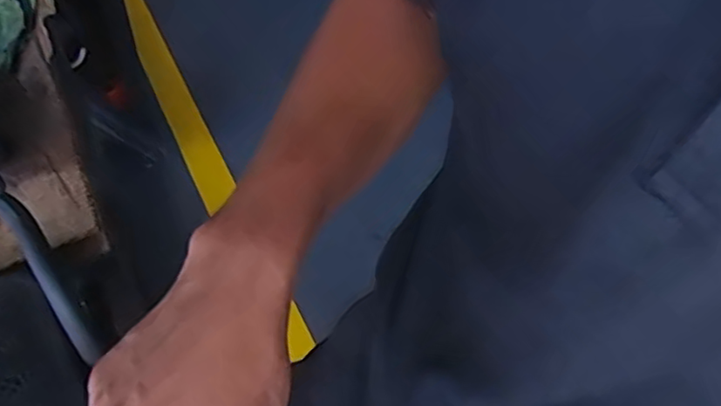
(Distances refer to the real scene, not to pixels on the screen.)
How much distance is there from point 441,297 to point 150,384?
15.1 centimetres

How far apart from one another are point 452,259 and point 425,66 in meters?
0.13

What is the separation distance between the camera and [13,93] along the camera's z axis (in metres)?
0.77

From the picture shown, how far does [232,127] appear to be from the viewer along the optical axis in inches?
92.51

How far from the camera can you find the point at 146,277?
1639 millimetres

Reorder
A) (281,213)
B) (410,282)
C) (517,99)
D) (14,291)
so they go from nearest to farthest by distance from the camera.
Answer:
(517,99) < (281,213) < (410,282) < (14,291)

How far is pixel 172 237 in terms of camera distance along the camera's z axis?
169.7 centimetres

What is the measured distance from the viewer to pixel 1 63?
2.592ft

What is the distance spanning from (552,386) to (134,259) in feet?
5.01

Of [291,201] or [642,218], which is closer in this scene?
[642,218]

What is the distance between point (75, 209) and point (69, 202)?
0.037ft

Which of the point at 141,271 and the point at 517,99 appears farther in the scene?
the point at 141,271

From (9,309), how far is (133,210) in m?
1.17

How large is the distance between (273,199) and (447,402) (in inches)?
5.25

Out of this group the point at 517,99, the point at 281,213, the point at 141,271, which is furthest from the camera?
the point at 141,271

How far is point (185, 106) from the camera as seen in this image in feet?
6.85

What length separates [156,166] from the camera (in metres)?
1.70

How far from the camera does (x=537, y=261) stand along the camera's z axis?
0.25 m

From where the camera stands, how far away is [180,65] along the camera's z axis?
2080 mm

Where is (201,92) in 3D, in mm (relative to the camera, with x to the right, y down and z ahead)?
(-555, -383, 2216)

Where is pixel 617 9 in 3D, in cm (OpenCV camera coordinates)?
(7.9, -5.9, 20.1)

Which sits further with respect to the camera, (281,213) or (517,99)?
(281,213)

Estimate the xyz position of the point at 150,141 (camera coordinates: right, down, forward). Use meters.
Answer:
(-0.574, -0.165, 1.723)
